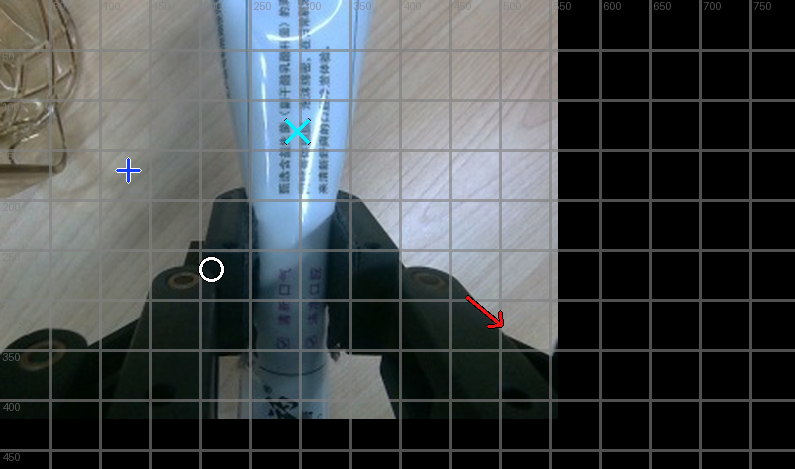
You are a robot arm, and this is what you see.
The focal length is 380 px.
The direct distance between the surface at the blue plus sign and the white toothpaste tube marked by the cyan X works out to 97 mm.
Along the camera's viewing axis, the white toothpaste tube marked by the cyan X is 85 mm out.
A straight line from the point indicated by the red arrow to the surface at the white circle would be 142 mm long.
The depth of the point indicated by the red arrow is 164 mm.
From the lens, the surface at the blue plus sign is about 154 mm away.
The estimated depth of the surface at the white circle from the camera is 77 mm.
